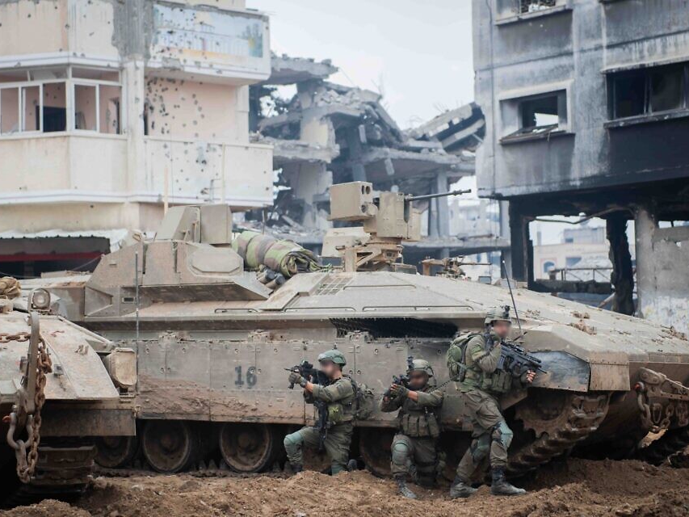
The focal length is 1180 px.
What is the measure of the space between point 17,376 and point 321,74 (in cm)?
2289

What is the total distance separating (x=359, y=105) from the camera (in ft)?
101

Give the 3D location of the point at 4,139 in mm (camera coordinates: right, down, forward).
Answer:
(-6573, -2303, 22710)

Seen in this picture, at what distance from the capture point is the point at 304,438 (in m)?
12.1

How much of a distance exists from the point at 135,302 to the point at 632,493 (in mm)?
6655

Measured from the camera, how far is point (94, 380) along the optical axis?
9181 mm

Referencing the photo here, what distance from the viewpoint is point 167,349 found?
13726mm

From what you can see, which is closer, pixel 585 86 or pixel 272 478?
pixel 272 478

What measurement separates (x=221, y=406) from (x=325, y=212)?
19.1 m

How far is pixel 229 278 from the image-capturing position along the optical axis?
14003 mm

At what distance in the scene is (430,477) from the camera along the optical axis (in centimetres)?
1198

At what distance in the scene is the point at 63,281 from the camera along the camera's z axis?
15.3 m

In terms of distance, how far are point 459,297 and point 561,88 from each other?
37.1ft

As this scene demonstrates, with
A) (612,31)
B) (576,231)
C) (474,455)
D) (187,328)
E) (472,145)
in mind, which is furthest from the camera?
(576,231)

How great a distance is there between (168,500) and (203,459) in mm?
4429

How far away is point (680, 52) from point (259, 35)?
869cm

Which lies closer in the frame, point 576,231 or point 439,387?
point 439,387

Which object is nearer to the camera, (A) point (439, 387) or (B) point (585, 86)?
(A) point (439, 387)

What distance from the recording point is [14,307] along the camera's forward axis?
1166 cm

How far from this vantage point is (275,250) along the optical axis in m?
14.8

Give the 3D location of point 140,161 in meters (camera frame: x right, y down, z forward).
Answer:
(-4.03, -1.90, 23.22)

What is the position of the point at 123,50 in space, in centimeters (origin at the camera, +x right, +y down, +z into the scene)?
(-437, -413, 2334)

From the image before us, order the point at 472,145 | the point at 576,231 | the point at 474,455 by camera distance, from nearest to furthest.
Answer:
1. the point at 474,455
2. the point at 472,145
3. the point at 576,231
